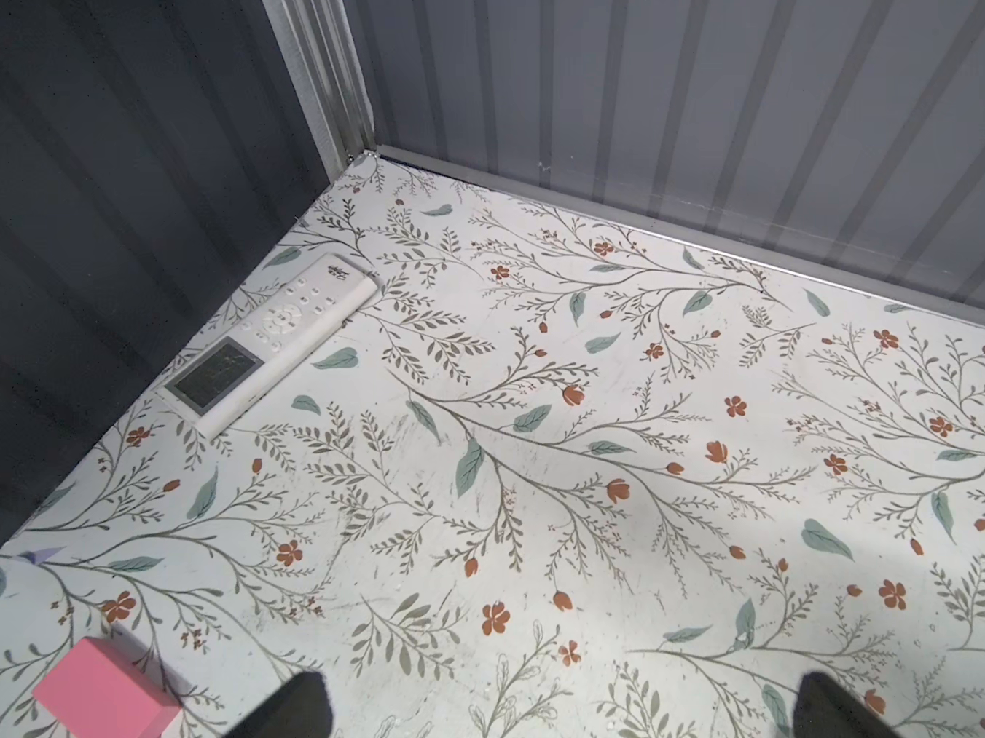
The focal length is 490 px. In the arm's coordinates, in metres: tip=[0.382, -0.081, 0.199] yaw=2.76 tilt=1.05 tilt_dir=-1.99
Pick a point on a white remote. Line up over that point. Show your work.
White remote: pixel (273, 344)
Spot straight below the gripper: (534, 734)
Offset right in the image ≈ -0.188 m
Offset up in the image ≈ 0.218 m
Image right, in the arm's axes = (cos(yaw), sin(yaw)) = (cos(2.76), sin(2.76)) = (-0.928, 0.372)
Image up, in the arm's axes = (-sin(yaw), cos(yaw)) = (-0.372, -0.928)
Move = offset right · image right + offset up · image up = -0.188 · (-0.928, 0.372) + 0.218 · (-0.372, -0.928) = (0.093, -0.272) m
New position = tip + move = (0.382, -0.081) + (0.093, -0.272) = (0.475, -0.353) m
Length of the move = √(0.093² + (-0.272)²) = 0.287 m
Lined up before the move (within 0.02 m)? 0.287 ≥ 0.02, so no
